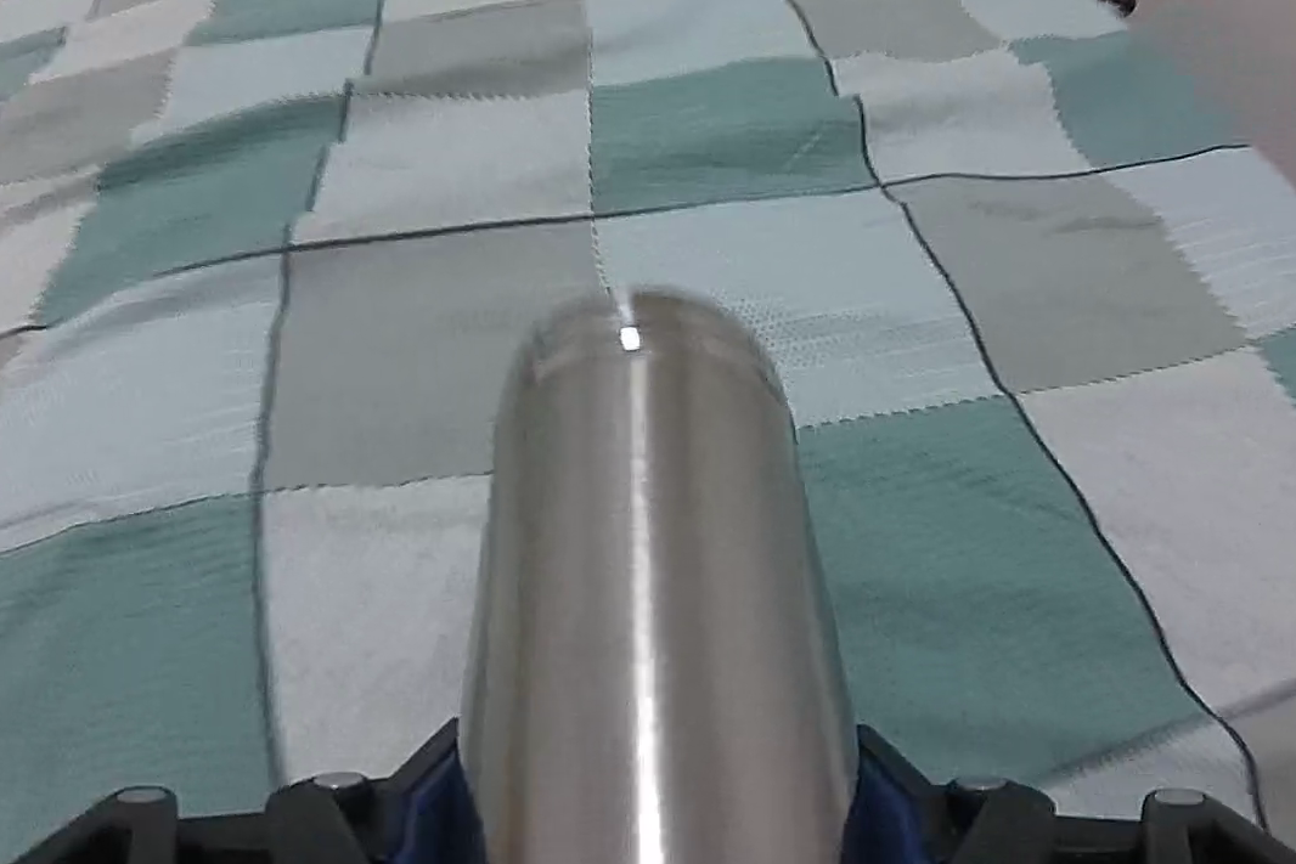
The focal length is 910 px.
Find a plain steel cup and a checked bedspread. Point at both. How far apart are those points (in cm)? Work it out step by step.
Plain steel cup: pixel (651, 627), depth ≈ 11.7 cm
Checked bedspread: pixel (184, 218), depth ≈ 28.0 cm
Offset in the image plane ≈ 21.1 cm
Depth offset = 28.0 − 11.7 = 16.3 cm
Distance = √(offset in the image plane² + depth offset²) = √(21.1² + 16.3²) = 26.7 cm
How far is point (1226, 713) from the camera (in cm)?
17.9
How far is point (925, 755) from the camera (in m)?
0.180
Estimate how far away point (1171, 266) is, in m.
0.275
